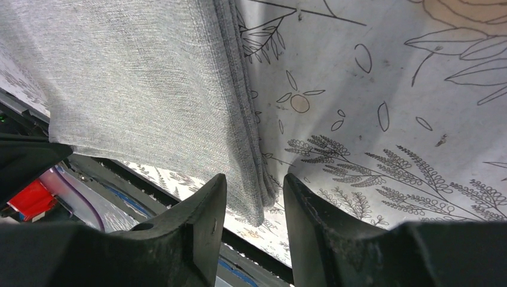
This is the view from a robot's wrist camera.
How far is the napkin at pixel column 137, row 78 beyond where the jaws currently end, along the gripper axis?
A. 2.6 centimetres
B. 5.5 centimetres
B.
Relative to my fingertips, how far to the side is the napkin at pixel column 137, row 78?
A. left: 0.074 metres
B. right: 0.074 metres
A.
